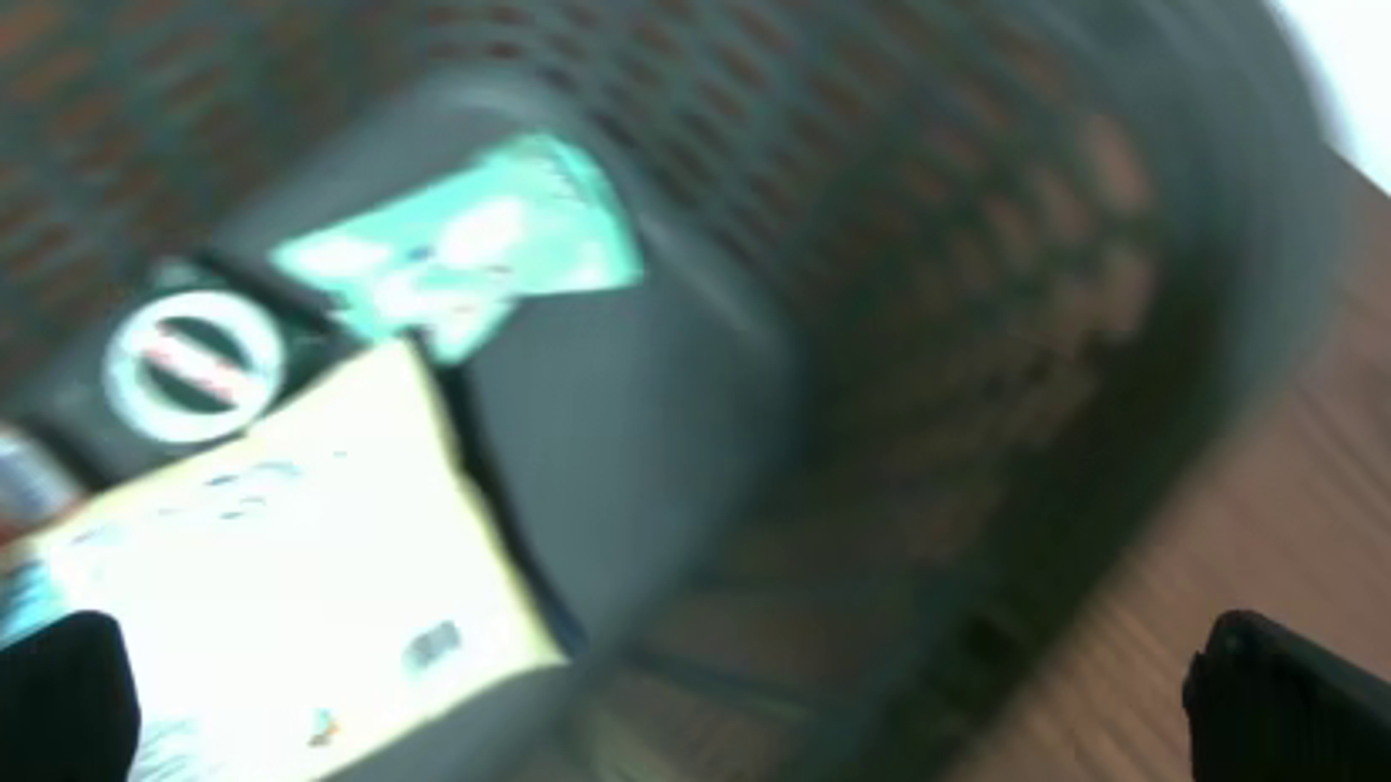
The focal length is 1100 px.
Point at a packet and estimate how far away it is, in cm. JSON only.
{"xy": [301, 578], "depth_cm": 36.8}
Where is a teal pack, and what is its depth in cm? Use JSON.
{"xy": [513, 234], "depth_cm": 43.0}
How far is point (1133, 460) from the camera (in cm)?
20.7
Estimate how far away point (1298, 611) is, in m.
0.49
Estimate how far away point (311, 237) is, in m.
0.43
